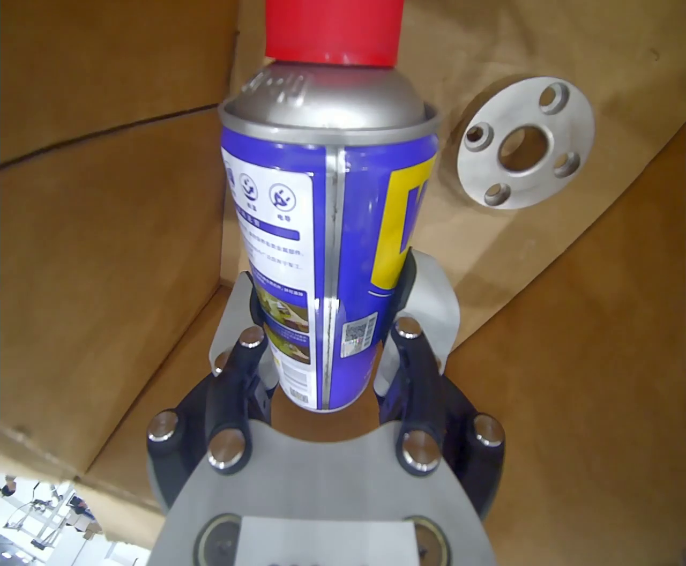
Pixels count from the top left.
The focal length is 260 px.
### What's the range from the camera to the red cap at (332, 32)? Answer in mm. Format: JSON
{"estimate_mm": 54}

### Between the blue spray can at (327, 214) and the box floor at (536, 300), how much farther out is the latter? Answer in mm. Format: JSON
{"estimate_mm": 95}

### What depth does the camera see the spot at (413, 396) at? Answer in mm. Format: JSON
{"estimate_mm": 69}

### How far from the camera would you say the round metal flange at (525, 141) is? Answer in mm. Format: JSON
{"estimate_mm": 111}

